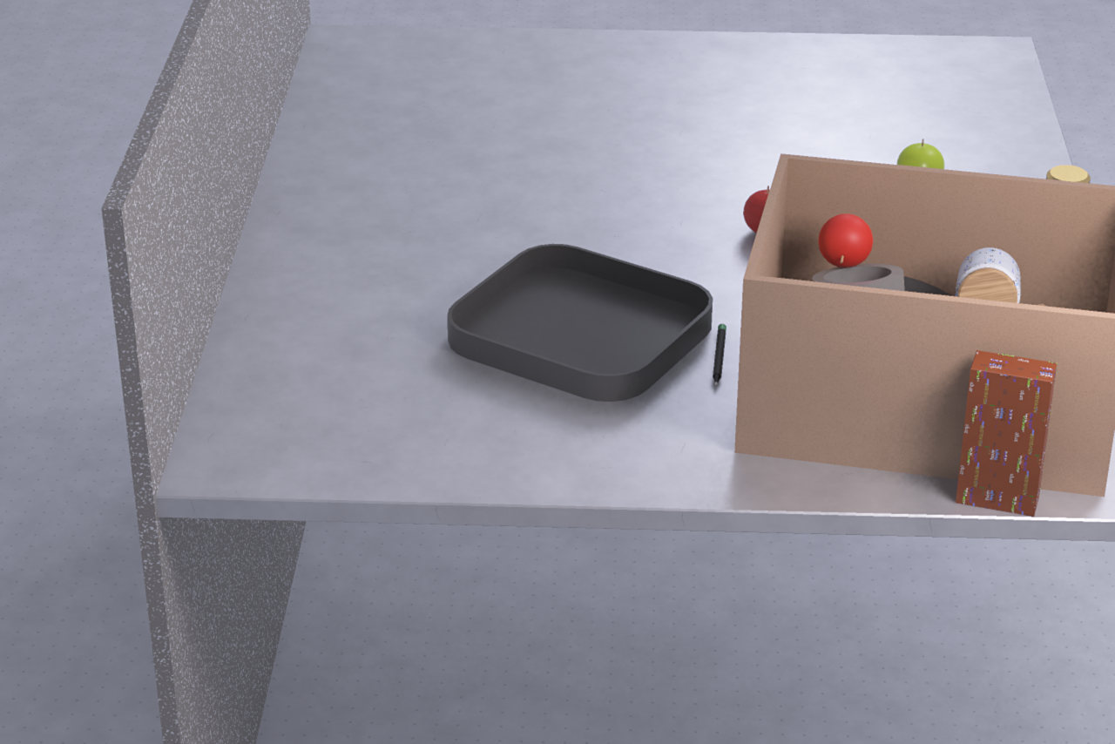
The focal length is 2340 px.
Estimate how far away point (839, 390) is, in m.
2.507
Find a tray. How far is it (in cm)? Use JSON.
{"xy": [580, 321], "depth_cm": 281.0}
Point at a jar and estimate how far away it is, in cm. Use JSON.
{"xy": [989, 276], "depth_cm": 249.5}
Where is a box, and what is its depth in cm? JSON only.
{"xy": [1005, 432], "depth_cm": 243.1}
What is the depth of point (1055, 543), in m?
3.608
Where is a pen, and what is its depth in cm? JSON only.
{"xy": [719, 353], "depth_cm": 273.5}
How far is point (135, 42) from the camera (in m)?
5.203
